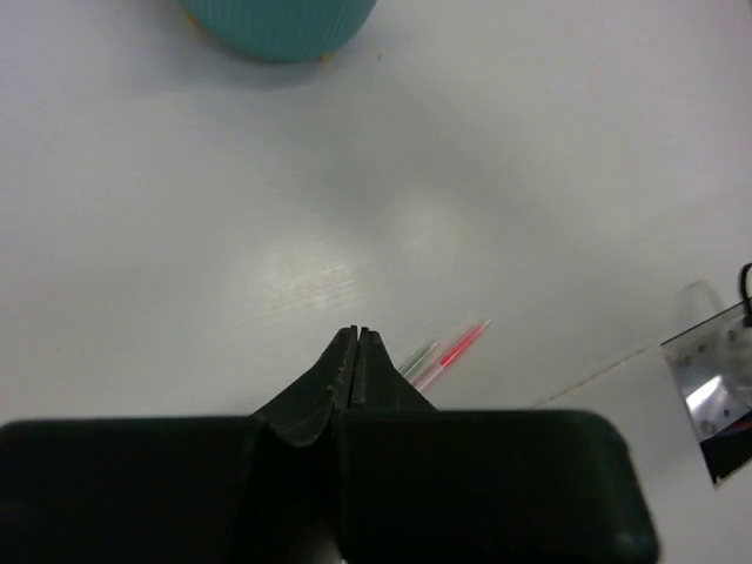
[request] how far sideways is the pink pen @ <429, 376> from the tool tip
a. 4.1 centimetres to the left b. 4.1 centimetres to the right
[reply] b.
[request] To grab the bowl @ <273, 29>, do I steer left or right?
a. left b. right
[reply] a.
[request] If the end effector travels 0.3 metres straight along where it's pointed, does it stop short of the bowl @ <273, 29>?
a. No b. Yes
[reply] a.
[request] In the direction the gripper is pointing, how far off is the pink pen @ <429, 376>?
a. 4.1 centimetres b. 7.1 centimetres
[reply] b.
